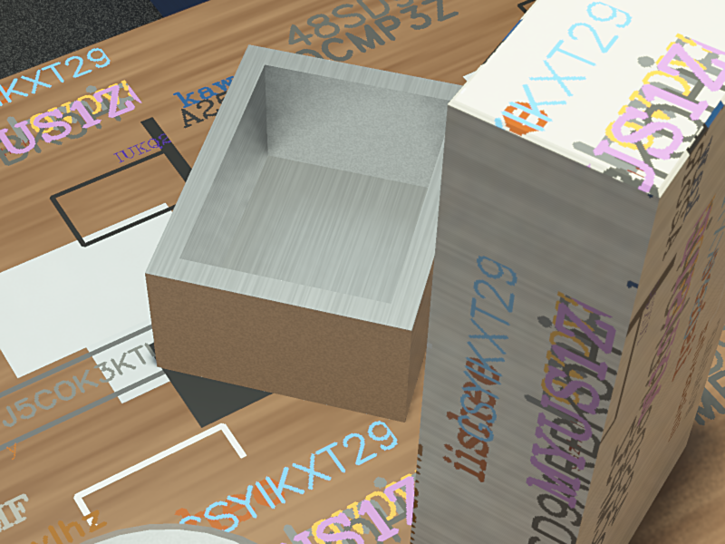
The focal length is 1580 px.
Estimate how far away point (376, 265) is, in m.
0.461
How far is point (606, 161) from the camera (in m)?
0.249
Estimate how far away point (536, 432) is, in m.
0.307
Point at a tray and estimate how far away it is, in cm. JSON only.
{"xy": [310, 217], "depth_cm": 47.3}
